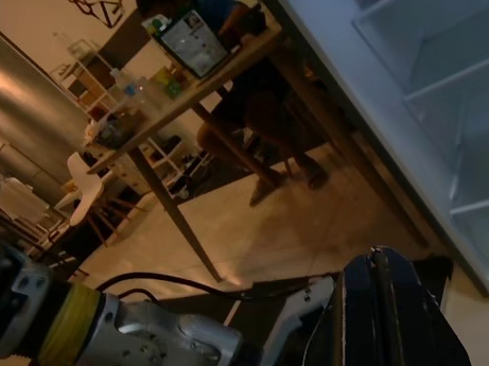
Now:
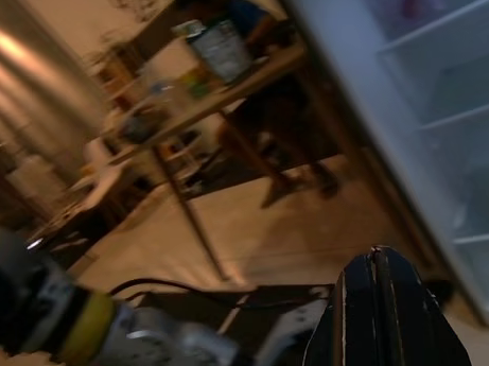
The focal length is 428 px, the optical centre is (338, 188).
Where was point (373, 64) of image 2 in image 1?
[350, 34]
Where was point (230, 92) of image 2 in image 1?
[205, 85]
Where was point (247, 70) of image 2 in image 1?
[221, 61]
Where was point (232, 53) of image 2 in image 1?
[203, 45]
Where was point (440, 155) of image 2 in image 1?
[428, 125]
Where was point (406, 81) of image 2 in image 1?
[386, 50]
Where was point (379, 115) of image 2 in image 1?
[361, 86]
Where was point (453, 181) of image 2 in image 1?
[443, 151]
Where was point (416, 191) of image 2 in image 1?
[406, 163]
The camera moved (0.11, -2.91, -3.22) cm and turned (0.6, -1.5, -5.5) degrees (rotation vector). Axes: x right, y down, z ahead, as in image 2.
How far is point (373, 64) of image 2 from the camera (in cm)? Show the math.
In image 1: (350, 34)
Lens distortion: small
Without the rotation = (350, 34) rotated by (-0.6, 1.5, 5.5) degrees = (376, 41)
Parallax in y = 41 − 64 = -23 px
Pixels from centre = 41 − 188 = -147 px
Depth = (focal length × move down − pixels from centre × move ahead) ÷ parallax = (428 × (-2.91) − (-147) × (-3.22)) ÷ (-23) = (-1245.48 − 473.34) ÷ (-23) = -1718.82 ÷ (-23) = 74.7 cm
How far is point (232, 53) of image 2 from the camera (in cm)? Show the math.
In image 1: (203, 45)
Lens distortion: small
Without the rotation = (203, 45) rotated by (-0.6, 1.5, 5.5) degrees = (230, 39)
Parallax in y = 39 − 53 = -14 px
Pixels from centre = 39 − 188 = -149 px
Depth = (focal length × move down − pixels from centre × move ahead) ÷ parallax = (428 × (-2.91) − (-149) × (-3.22)) ÷ (-14) = (-1245.48 − 479.78) ÷ (-14) = -1725.26 ÷ (-14) = 123.2 cm
